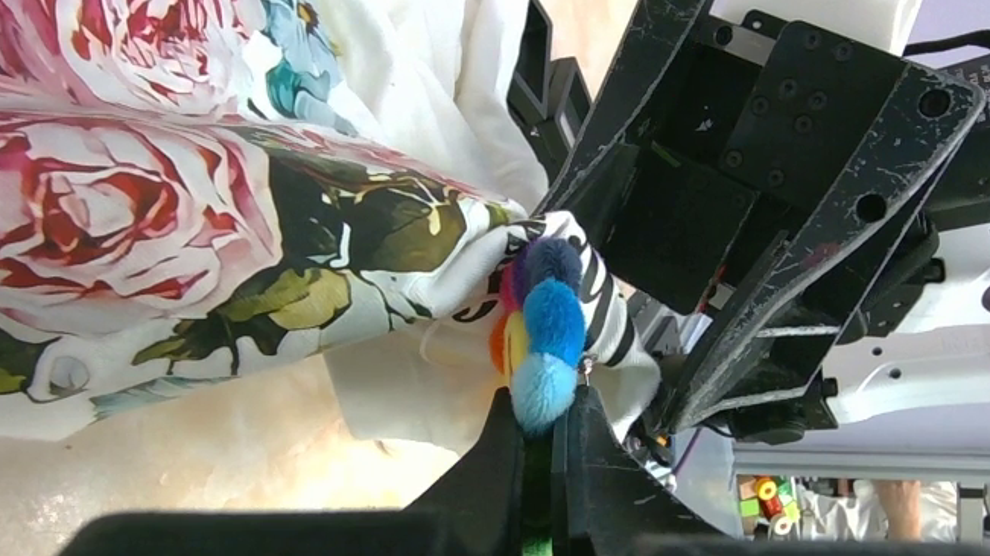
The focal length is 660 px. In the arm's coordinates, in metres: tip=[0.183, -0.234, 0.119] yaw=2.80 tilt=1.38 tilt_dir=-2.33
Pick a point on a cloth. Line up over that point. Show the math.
Cloth: pixel (172, 231)
Spot straight below the gripper: (226, 419)
Error right in the image ≈ -0.075 m
Error up in the image ≈ 0.020 m
Image right, in the arm's axes = (cos(yaw), sin(yaw)) = (cos(2.80), sin(2.80)) = (-0.942, 0.335)
Image up, in the arm's axes = (-sin(yaw), cos(yaw)) = (-0.335, -0.942)
Move = error right · image right + error up · image up = -0.075 · (-0.942, 0.335) + 0.020 · (-0.335, -0.942) = (0.064, -0.044) m
New position = tip + move = (0.183, -0.234) + (0.064, -0.044) = (0.247, -0.278) m
Length of the move = √(0.064² + (-0.044)²) = 0.078 m
Lined up already (within 0.02 m)? 0.078 ≥ 0.02, so no
